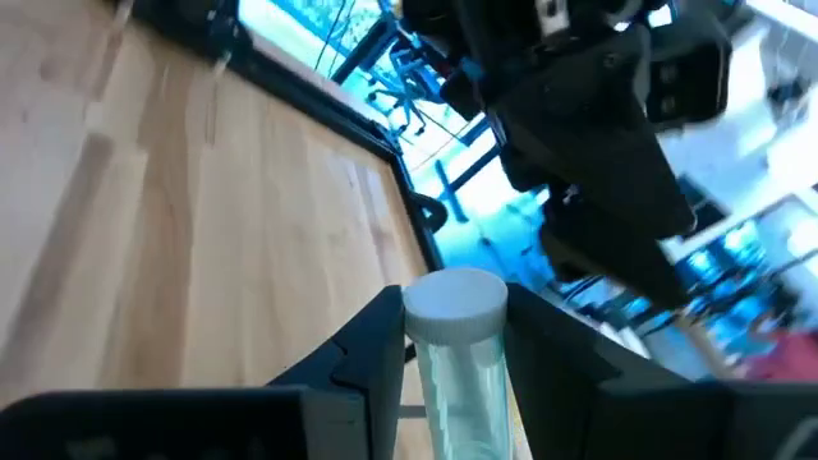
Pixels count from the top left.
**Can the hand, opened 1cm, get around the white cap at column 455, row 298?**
No

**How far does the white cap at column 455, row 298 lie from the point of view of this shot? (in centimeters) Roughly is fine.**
10

